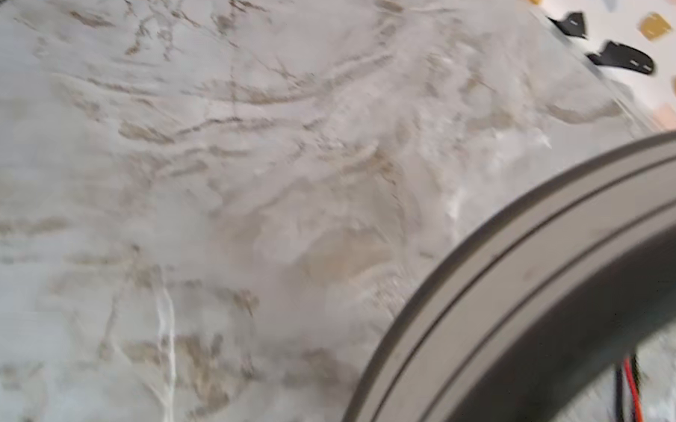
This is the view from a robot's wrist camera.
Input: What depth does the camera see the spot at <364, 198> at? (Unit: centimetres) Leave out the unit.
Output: 30.6
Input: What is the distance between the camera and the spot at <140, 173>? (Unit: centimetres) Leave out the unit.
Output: 26.1
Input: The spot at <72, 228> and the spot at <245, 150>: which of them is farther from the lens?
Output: spot at <245, 150>
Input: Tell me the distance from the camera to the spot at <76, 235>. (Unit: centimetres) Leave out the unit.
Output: 24.2
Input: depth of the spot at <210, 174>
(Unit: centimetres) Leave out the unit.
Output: 27.5
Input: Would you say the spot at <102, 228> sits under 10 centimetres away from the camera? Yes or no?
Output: No
